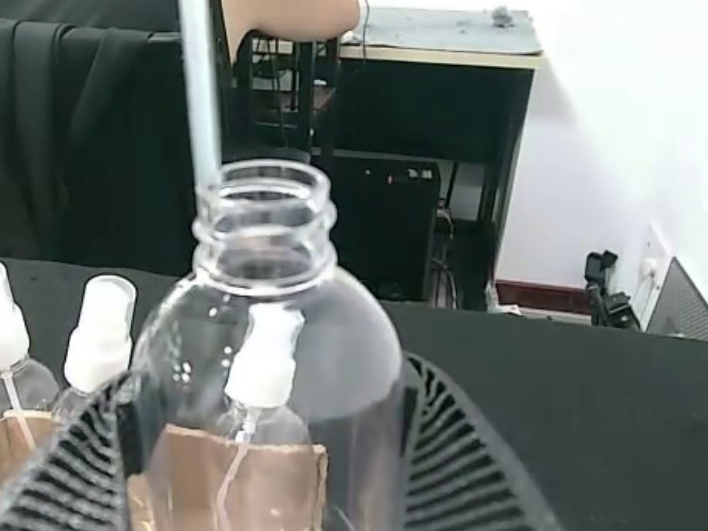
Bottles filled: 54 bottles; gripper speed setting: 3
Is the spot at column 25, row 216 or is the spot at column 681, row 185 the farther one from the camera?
The spot at column 681, row 185 lies farther out.
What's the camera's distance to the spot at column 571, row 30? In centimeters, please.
The spot at column 571, row 30 sits about 179cm away.
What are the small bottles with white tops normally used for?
They are used to spray liquid as a fine mist.
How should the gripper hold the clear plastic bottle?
Gently, upright, without squeezing hard.
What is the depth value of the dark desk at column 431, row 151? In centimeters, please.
193cm from the camera.
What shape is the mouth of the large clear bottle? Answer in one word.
Round
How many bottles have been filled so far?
54 bottles
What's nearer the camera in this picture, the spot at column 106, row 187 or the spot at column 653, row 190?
It looks like the spot at column 106, row 187 is nearer.
